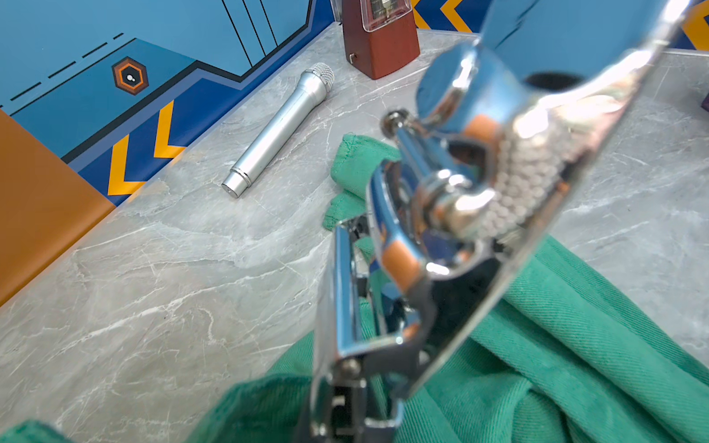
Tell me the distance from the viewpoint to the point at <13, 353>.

I'd estimate 319 mm.

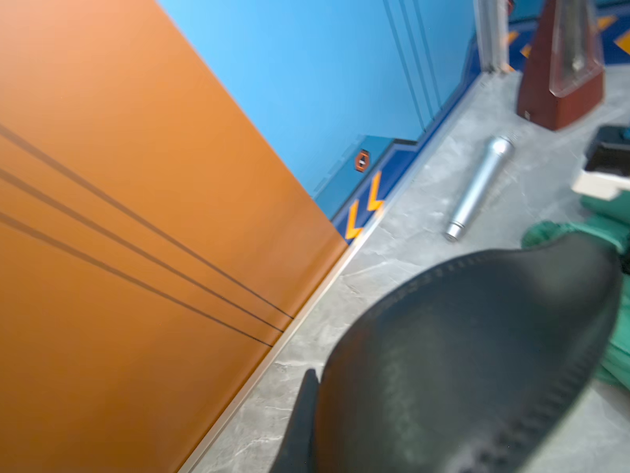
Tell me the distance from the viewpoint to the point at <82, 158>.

I'd estimate 313 mm.

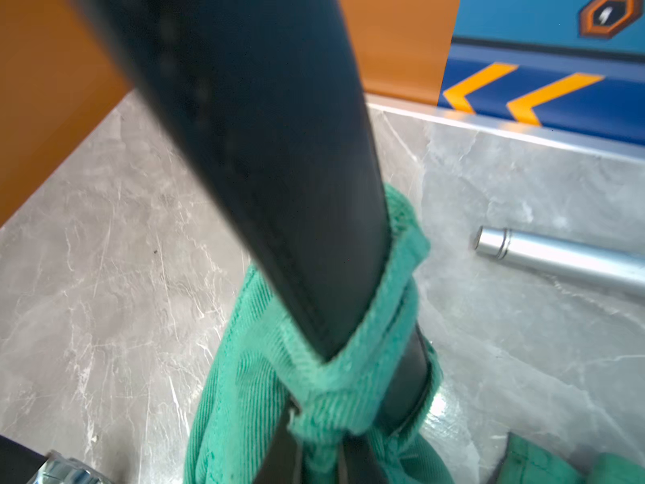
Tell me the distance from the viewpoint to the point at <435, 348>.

I'd estimate 265 mm.

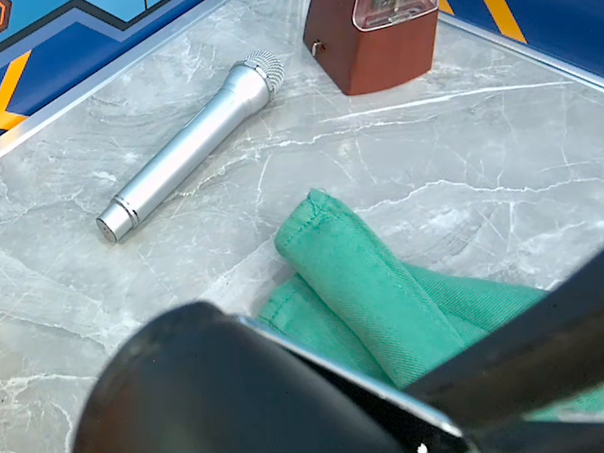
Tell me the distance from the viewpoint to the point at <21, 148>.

I'd estimate 503 mm.

